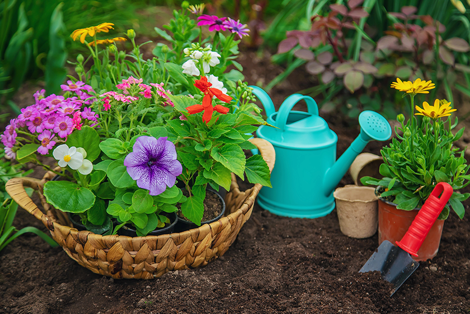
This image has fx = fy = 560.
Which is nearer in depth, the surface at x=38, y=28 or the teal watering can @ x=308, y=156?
The teal watering can @ x=308, y=156.
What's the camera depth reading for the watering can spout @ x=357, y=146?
Approximately 37.4 inches.
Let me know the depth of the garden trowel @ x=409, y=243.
Approximately 33.4 inches.
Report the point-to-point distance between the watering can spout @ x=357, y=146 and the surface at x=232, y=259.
Approximately 11.2 inches.
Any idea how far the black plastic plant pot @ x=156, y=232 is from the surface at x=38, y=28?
Approximately 31.1 inches.
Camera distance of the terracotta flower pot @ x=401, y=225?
Approximately 35.1 inches.
